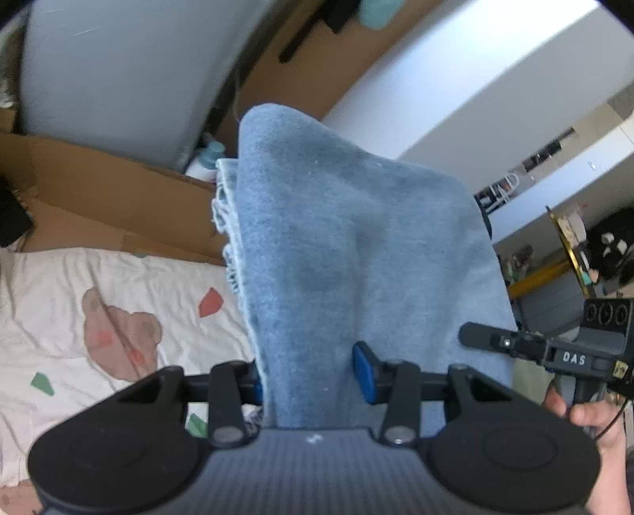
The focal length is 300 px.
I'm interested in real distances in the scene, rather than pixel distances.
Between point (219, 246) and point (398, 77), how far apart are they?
1.937ft

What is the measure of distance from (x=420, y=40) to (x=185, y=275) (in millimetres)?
793

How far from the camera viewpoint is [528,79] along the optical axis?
32.3cm

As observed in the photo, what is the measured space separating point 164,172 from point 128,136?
0.118 m

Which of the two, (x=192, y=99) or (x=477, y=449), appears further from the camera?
(x=192, y=99)

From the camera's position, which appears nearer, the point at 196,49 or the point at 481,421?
the point at 481,421

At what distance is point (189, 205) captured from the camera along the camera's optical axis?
0.572 meters

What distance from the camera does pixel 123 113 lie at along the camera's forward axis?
16.26 inches

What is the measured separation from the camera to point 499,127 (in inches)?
16.52

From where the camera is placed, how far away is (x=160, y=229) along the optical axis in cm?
63.6

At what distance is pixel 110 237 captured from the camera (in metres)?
0.571

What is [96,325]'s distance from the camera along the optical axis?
0.464m

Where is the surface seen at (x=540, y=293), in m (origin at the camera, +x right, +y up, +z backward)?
(1.648, -0.176, -1.691)

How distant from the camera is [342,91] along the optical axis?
63.9cm

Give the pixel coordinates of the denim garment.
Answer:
(348, 257)

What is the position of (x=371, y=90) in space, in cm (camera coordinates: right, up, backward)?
(13.7, 45.6, -63.0)

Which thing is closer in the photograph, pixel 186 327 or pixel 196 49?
pixel 196 49

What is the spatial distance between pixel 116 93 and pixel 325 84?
1.600 ft
